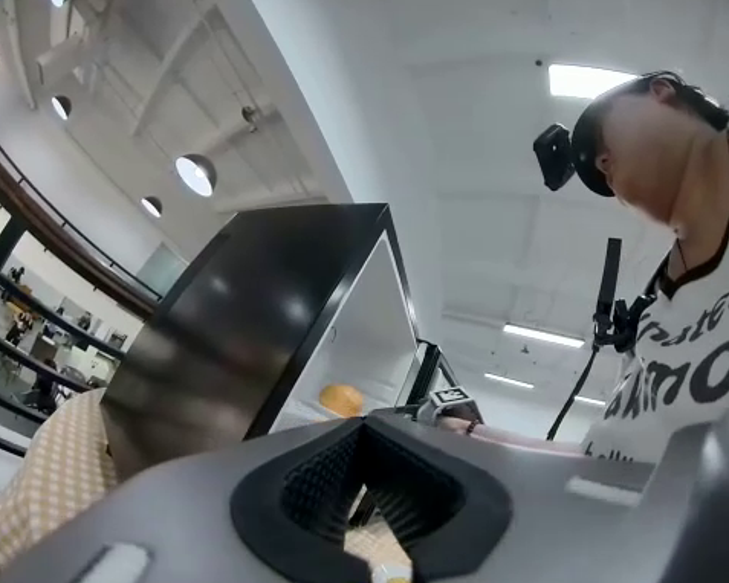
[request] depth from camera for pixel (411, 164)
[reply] That's 228.2 cm.
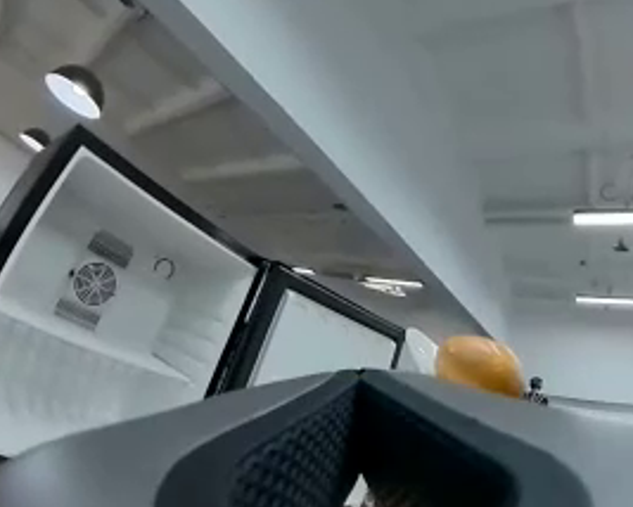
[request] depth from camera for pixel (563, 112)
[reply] That's 276.9 cm.
